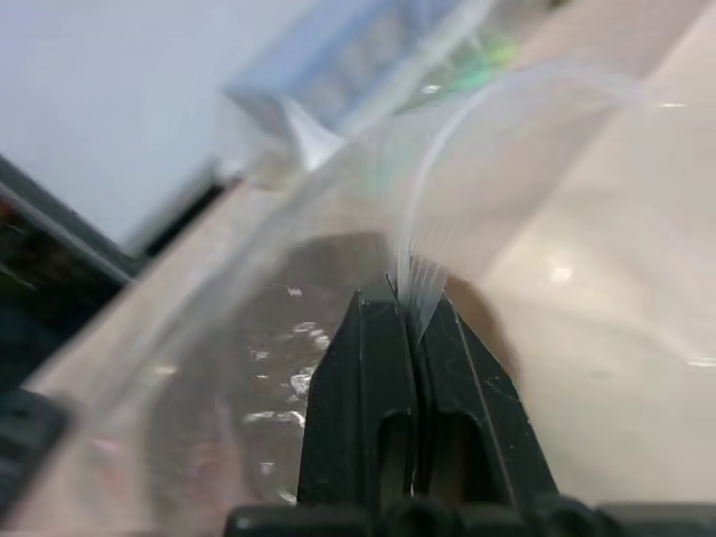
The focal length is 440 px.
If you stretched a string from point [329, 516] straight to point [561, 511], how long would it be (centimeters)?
roughly 3 cm
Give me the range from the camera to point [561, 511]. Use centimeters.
roughly 5 cm
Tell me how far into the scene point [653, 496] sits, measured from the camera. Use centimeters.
roughly 16 cm
